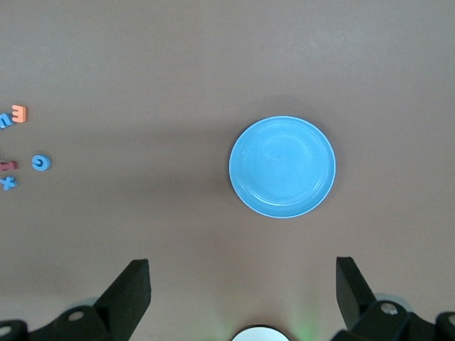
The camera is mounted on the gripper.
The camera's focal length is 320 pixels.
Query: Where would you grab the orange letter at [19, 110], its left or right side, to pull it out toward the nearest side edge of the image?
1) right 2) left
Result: 2
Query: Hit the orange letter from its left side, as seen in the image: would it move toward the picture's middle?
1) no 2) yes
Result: 2
